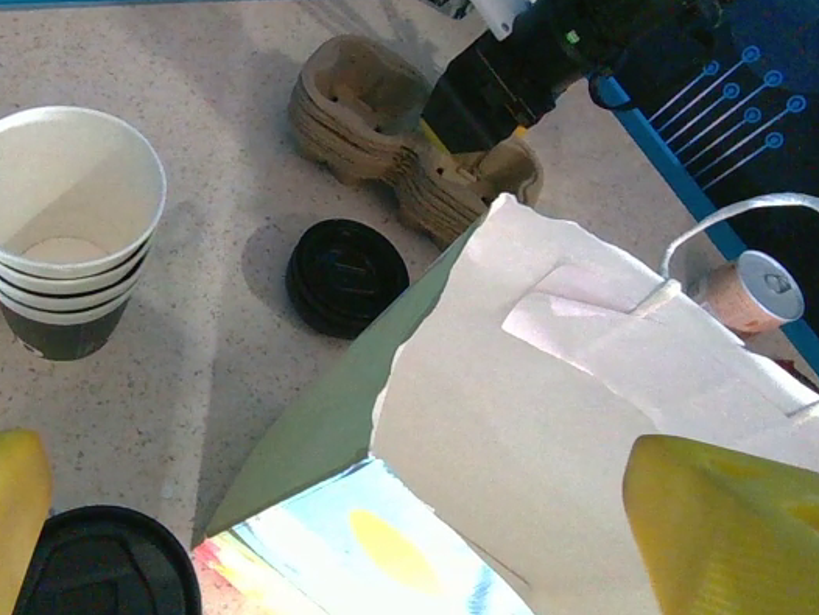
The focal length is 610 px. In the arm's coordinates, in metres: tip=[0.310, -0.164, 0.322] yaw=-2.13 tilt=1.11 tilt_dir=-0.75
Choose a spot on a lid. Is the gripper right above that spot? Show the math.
Lid: at (347, 271)
Going straight down, the gripper lands at: (166, 577)
Offset right in the picture ≈ 0.115 m
Offset up in the picture ≈ 0.219 m
Picture right, in the arm's axes = (cos(yaw), sin(yaw)) = (cos(-2.13), sin(-2.13)) = (-0.531, -0.848)
Picture up, in the arm's axes = (-sin(yaw), cos(yaw)) = (0.848, -0.531)
Move = offset right × picture right + offset up × picture up = 0.115 × (-0.531, -0.848) + 0.219 × (0.848, -0.531) = (0.125, -0.214) m
New position = tip + move = (0.310, -0.164) + (0.125, -0.214) = (0.435, -0.378) m
Distance to move = √(0.125² + (-0.214)²) = 0.248 m
Lined up (within 0.02 m)? 0.248 ≥ 0.02, so no
